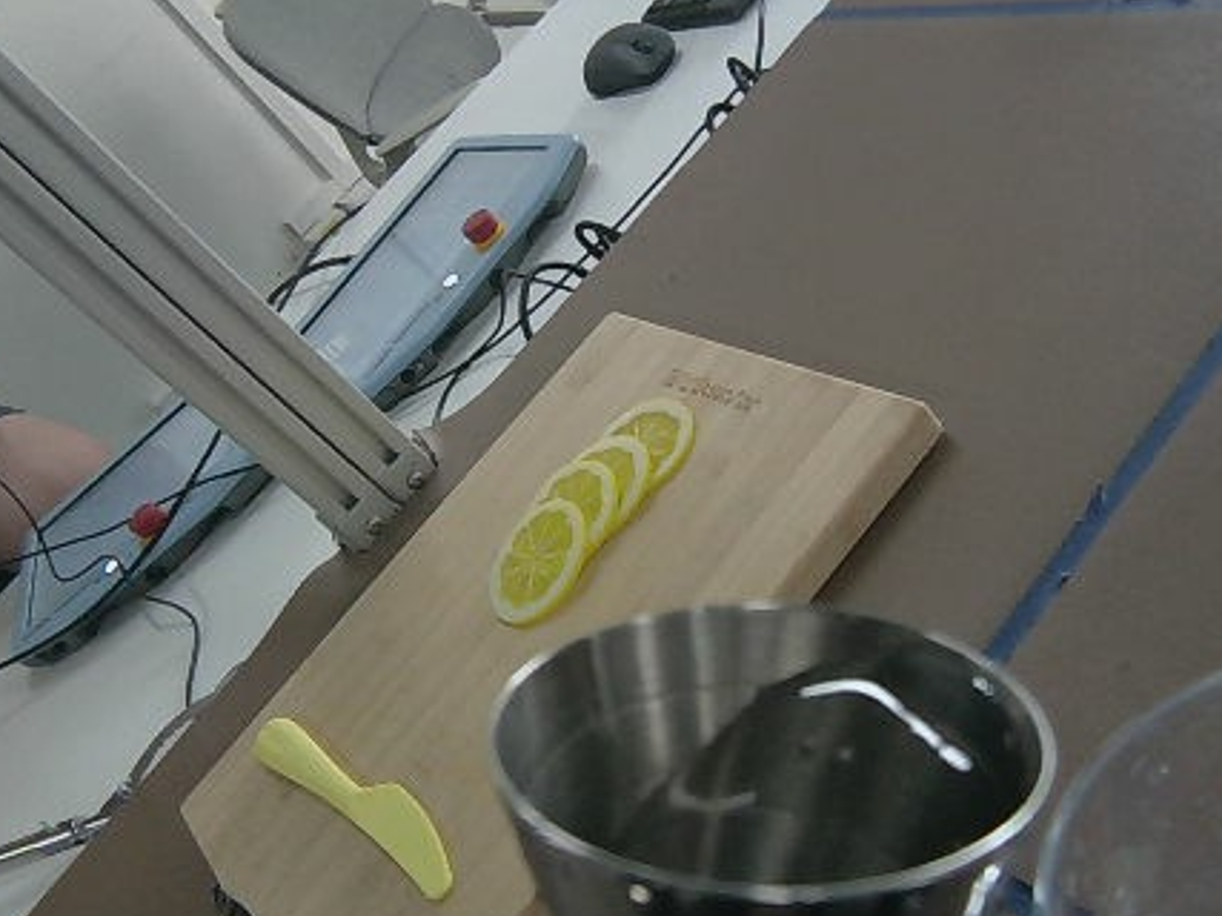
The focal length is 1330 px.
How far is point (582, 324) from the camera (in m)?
0.75
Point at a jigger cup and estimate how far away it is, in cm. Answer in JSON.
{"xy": [774, 854], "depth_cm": 18.8}
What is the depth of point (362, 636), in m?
0.64
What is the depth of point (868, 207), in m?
0.66
